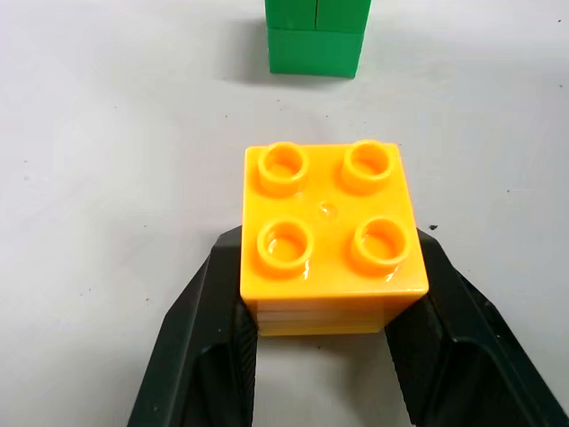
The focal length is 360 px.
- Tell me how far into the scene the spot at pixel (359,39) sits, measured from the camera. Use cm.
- 11.2 cm
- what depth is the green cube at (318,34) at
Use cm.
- 11.2 cm
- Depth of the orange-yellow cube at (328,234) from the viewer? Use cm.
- 6.9 cm
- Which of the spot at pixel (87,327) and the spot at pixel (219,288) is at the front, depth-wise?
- the spot at pixel (219,288)
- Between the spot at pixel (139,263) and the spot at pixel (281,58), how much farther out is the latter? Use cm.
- 2.2 cm
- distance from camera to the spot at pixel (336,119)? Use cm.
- 12.3 cm
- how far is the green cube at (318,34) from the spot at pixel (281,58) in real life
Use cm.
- 1.6 cm
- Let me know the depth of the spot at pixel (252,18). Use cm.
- 14.3 cm
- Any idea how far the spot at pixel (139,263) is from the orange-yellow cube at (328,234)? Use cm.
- 5.9 cm
